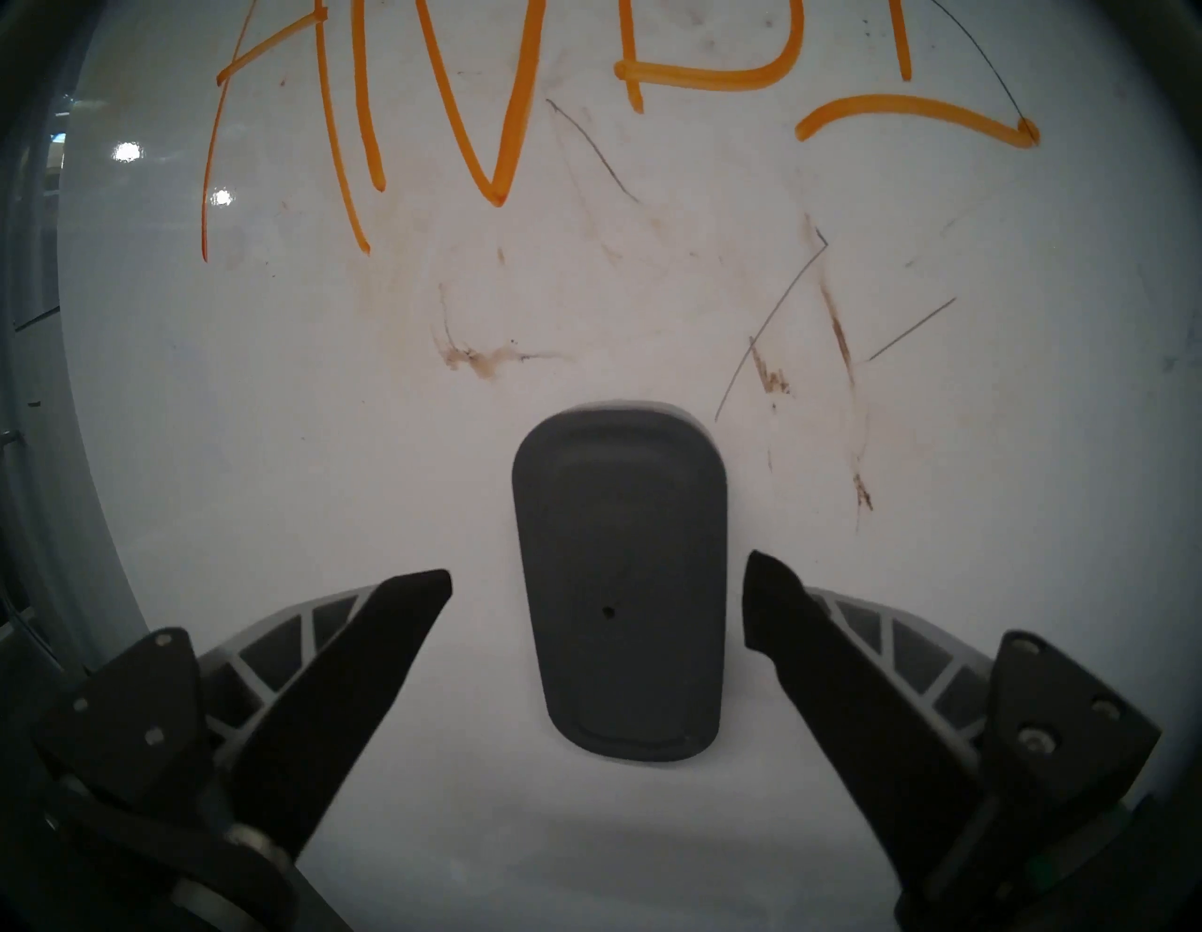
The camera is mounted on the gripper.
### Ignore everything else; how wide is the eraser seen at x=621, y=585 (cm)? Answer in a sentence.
My estimate is 5.9 centimetres.

